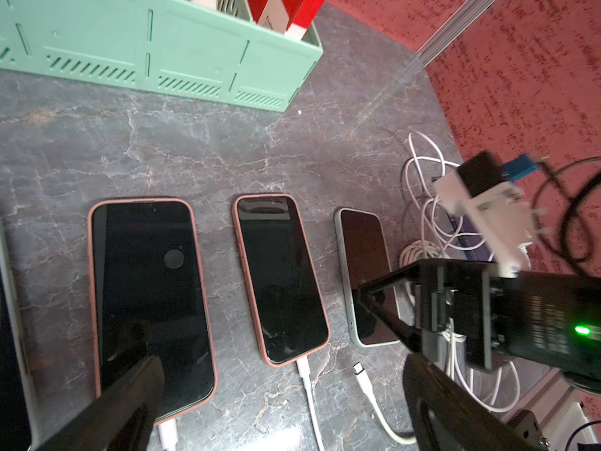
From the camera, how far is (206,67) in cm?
23.8

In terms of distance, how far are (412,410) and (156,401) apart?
9.3 cm

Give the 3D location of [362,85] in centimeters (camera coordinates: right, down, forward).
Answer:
(11.2, -24.2, 47.5)

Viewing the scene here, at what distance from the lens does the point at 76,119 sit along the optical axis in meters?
0.197

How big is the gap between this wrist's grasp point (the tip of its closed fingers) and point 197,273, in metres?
0.135

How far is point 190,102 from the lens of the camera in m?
0.263

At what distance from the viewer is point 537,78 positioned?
0.563 m

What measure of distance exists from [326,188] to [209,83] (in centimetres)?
17.7

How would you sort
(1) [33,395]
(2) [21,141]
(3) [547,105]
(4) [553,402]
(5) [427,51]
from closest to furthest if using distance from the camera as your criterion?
(1) [33,395] → (2) [21,141] → (4) [553,402] → (3) [547,105] → (5) [427,51]

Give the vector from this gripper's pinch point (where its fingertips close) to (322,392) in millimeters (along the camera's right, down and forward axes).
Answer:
(26, 95, 143)

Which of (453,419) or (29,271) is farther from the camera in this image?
(29,271)

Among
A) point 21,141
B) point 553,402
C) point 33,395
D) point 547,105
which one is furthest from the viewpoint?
point 547,105

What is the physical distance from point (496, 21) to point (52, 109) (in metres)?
0.853

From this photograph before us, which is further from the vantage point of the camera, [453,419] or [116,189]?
[116,189]

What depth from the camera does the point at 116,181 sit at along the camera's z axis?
19.9 cm

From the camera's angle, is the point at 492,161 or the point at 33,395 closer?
the point at 33,395

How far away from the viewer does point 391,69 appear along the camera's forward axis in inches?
22.43

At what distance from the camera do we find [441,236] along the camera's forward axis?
44.3cm

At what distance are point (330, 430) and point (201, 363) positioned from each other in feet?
0.442

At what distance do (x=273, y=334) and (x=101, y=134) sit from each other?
8.66 inches

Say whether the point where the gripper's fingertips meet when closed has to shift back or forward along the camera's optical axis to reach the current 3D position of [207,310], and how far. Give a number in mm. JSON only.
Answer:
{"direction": "forward", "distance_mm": 103}

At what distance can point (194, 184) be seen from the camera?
0.776ft

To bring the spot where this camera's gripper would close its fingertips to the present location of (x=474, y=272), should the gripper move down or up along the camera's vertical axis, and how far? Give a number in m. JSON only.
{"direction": "up", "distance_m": 0.020}

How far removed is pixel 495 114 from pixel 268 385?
0.732 metres

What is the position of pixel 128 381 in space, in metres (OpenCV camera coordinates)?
(-0.054, 0.045, 0.075)

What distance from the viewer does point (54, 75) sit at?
19.6 cm

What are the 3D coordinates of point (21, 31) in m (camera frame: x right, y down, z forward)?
(-0.198, -0.129, 0.163)
